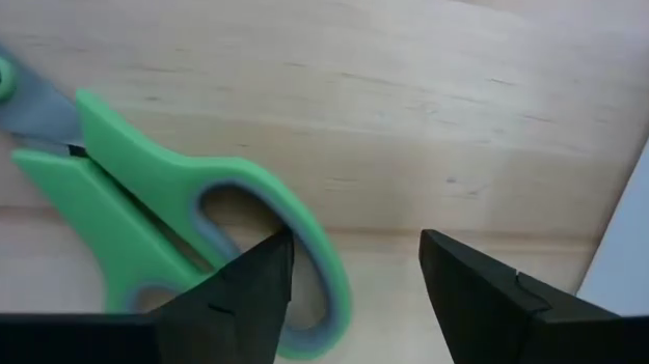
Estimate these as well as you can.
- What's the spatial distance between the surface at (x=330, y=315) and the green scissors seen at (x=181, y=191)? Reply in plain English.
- It comes to 0.061 m.
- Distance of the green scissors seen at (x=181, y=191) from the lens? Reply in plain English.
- Somewhere near 0.091 m.
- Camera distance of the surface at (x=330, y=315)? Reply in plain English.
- About 0.110 m from the camera.
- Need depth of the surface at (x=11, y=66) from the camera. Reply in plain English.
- Around 0.081 m.
